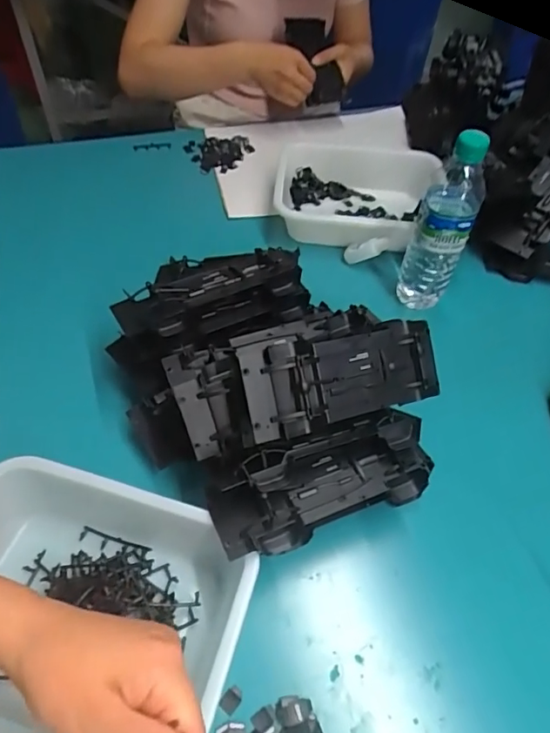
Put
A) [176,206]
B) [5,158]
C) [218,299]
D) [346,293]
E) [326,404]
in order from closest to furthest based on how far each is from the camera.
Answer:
[326,404] < [218,299] < [346,293] < [5,158] < [176,206]

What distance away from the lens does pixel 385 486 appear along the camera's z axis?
18.25 inches

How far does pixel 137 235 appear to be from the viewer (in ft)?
3.525

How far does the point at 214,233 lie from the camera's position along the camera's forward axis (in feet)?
3.377

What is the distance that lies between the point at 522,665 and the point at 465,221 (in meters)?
0.445

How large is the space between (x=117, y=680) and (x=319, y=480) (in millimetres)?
240

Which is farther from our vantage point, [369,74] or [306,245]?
[369,74]

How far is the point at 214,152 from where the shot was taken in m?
0.861

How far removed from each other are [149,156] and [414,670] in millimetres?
829

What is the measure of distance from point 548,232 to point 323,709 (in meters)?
0.629

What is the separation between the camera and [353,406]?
1.493ft

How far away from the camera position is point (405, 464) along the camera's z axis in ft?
1.545

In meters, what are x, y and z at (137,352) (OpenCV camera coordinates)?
(-0.138, -0.014, 0.521)

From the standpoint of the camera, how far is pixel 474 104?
2.807 feet

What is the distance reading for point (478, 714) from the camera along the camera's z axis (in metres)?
0.419

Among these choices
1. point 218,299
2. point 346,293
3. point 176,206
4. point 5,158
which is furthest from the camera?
point 176,206

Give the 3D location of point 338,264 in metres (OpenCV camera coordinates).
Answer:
(0.091, -0.146, 0.741)

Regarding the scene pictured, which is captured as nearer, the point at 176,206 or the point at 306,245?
the point at 306,245

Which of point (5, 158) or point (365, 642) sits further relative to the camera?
point (5, 158)

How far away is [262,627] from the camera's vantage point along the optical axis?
0.449 metres

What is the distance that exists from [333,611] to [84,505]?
0.240 meters

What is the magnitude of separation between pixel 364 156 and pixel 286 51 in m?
0.216

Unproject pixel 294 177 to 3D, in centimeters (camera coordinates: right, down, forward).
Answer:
(3.0, -29.4, 80.9)
